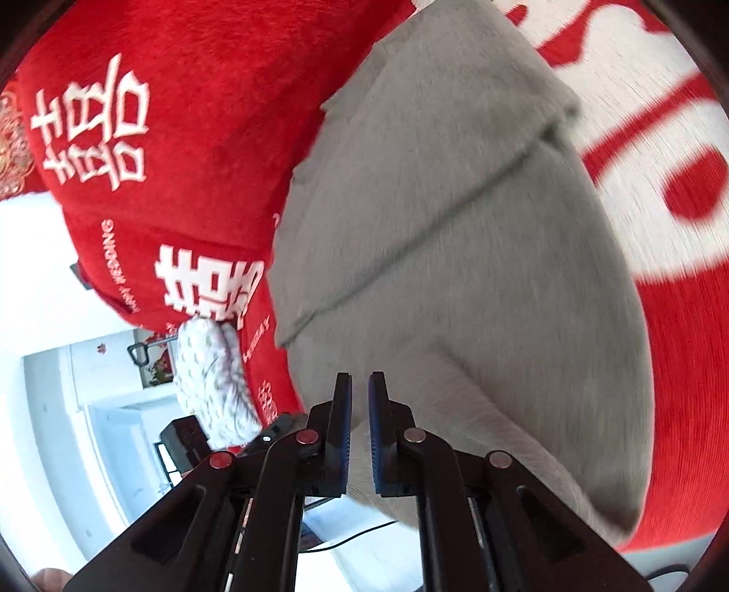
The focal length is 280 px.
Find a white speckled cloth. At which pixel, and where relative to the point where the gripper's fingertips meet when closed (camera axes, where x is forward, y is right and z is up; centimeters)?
(213, 382), offset (68.6, -48.0, -20.5)

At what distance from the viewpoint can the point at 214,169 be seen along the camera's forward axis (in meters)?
0.316

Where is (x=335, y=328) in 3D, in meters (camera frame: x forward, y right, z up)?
(0.282, -0.024, -0.019)

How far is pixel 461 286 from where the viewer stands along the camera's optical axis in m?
0.154

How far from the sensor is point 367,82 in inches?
8.18

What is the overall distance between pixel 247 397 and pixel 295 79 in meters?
0.885

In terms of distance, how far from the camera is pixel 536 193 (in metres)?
0.105

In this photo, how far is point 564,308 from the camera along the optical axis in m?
0.102

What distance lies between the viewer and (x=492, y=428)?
128 millimetres

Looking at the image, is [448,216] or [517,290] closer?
[517,290]

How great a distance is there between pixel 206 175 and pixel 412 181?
31.6 centimetres

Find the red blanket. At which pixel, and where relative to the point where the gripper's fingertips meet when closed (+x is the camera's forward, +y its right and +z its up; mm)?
(182, 136), offset (135, -238, 268)

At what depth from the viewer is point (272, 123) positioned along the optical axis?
0.275 metres

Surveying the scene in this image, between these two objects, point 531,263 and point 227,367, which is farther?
point 227,367

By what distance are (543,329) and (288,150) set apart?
1.212 feet

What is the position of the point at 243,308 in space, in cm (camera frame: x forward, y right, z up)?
(85.3, -37.5, 0.5)

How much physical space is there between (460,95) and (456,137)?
0.031 metres

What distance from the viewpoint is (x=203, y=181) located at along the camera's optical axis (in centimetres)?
33.6

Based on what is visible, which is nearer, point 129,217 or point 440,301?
point 440,301
